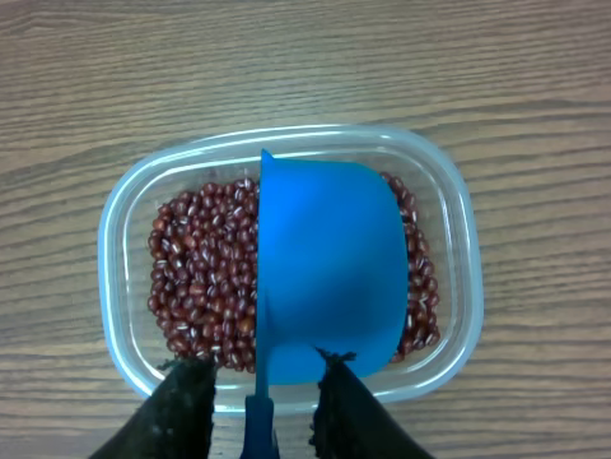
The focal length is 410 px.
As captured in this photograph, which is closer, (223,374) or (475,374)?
(223,374)

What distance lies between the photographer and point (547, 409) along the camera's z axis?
24.4 centimetres

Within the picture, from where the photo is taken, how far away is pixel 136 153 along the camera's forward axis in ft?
0.804

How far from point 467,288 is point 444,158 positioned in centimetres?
5.4

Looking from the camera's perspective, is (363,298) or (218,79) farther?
(218,79)

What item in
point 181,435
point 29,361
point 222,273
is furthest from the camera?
point 29,361

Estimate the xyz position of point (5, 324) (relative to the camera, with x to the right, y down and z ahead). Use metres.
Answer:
(-0.184, 0.059, 0.238)

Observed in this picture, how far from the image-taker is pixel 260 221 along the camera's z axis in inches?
4.83

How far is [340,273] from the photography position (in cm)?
12.4

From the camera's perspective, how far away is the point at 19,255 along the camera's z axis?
240 millimetres

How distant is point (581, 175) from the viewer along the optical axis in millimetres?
251

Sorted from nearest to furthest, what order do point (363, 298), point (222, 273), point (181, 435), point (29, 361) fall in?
point (181, 435)
point (363, 298)
point (222, 273)
point (29, 361)

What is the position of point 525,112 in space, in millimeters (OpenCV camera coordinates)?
(128, -69, 252)

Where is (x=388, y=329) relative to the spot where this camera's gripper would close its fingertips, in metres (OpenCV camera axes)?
(0.034, -0.003, 0.036)

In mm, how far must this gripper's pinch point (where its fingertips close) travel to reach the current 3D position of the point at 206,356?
101

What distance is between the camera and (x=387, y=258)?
5.05 inches

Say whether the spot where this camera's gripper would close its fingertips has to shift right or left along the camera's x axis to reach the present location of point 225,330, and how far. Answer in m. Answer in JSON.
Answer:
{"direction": "left", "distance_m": 0.028}

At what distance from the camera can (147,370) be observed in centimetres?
17.1

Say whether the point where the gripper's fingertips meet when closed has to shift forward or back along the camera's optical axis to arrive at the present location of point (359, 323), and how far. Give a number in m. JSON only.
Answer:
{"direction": "forward", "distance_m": 0.033}

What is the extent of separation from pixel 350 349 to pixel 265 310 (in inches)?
1.27

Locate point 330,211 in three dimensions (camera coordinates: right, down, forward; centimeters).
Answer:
(0.7, -0.6, 12.8)

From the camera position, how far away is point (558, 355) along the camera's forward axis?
9.65 inches

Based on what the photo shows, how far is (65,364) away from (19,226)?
0.089m

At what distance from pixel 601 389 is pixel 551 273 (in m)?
0.070

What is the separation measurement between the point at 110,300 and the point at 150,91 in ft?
0.461

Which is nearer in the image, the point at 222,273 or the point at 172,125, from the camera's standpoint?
the point at 222,273

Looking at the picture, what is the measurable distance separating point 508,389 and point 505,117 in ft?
0.514
